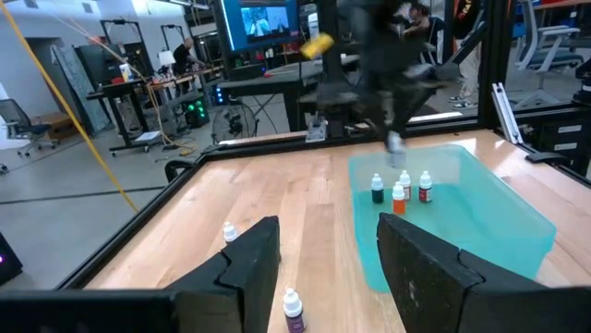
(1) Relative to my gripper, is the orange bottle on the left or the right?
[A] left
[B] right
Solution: B
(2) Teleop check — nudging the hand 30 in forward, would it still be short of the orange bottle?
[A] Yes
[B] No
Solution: B
